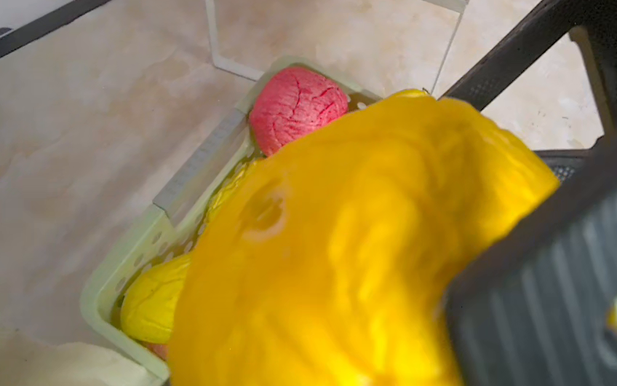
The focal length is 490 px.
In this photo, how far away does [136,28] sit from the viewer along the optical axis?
19.28 inches

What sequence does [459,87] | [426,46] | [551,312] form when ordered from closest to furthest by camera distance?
[551,312], [459,87], [426,46]

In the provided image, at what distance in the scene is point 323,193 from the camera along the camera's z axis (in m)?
0.07

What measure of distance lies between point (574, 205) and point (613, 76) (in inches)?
3.87

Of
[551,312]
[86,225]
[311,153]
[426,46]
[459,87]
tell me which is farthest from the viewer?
[426,46]

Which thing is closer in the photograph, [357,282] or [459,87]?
[357,282]

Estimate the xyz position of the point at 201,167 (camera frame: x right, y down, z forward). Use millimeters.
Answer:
(-67, -18, 344)

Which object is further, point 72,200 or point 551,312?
point 72,200

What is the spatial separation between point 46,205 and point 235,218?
0.39m

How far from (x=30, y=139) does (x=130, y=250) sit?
7.11 inches

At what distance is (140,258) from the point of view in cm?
33.2

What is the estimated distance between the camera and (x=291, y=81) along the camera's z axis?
34.5 cm

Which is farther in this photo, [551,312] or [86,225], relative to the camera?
[86,225]

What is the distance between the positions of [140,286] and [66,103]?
0.21 m

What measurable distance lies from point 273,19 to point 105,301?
29.8 centimetres

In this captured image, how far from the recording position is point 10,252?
15.97 inches

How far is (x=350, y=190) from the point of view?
65 millimetres

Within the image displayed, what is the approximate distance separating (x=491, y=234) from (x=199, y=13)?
1.610 feet

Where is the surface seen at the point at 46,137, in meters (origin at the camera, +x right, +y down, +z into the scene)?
(-0.206, -0.047, 0.440)

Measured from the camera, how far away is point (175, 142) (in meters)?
0.44

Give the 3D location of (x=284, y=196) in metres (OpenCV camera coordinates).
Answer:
(-0.003, 0.000, 0.071)

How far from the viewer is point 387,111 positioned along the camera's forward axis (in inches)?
2.87

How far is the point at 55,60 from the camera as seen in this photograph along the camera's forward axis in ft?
1.54
